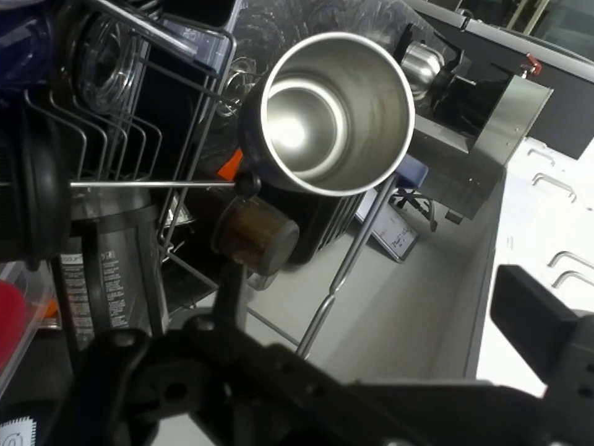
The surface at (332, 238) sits forty-three inches from the camera.
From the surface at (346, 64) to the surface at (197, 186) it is five inches.
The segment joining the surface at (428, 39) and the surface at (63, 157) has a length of fifty-seven inches.
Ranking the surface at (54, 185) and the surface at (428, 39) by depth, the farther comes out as the surface at (428, 39).
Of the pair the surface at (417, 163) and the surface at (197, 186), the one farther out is the surface at (197, 186).
